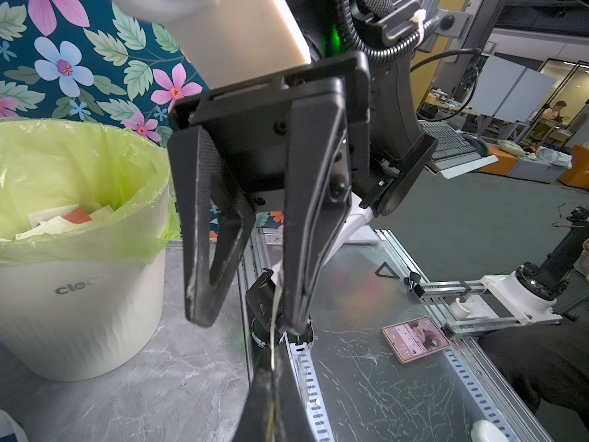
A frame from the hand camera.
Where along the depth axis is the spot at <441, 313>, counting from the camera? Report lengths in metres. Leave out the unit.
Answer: 0.72
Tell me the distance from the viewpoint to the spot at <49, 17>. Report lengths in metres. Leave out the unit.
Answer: 0.38
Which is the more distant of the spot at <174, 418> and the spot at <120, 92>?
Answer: spot at <120, 92>
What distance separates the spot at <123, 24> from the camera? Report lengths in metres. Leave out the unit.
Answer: 0.41
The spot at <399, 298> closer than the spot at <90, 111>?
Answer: No.
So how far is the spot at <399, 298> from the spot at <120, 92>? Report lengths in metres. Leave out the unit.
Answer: 0.82
